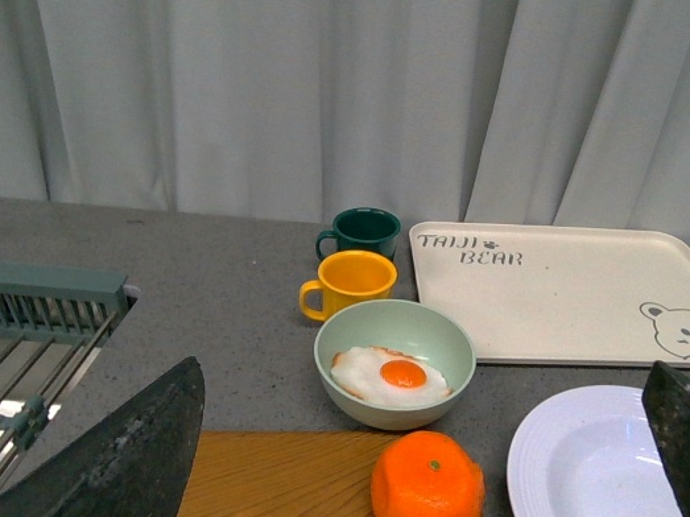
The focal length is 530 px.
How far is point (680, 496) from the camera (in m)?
0.088
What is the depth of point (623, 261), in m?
0.682
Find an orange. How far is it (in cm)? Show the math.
Position in the image: (426, 480)
Endpoints: (371, 492), (483, 492)
Apparent span = 483 - 371 = 112 px
True span ≈ 7.0 cm
Depth = focal length · true span / apparent span = 530 · 7.0 / 112 = 33.1 cm
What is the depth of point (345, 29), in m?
0.603
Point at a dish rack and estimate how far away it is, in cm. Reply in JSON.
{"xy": [31, 325], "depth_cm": 61.5}
